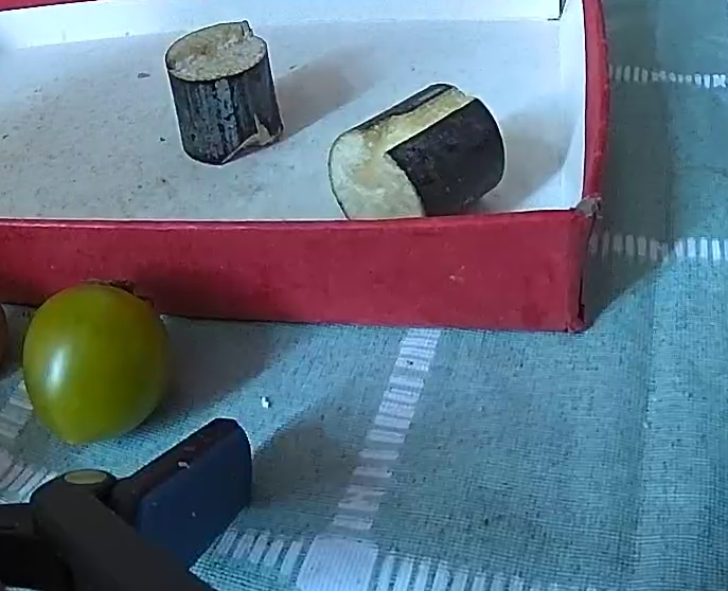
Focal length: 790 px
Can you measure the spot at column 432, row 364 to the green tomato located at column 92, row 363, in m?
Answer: It's about 0.075 metres.
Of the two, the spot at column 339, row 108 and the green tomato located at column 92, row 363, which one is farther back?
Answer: Probably the spot at column 339, row 108.
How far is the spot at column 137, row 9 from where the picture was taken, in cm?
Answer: Looks like 34.1 centimetres.
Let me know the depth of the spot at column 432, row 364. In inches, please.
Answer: The camera is 7.1 inches from the spot at column 432, row 364.
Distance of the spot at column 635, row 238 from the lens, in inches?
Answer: About 8.0 inches from the camera.
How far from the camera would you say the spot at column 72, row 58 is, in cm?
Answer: It's about 33.5 centimetres away.
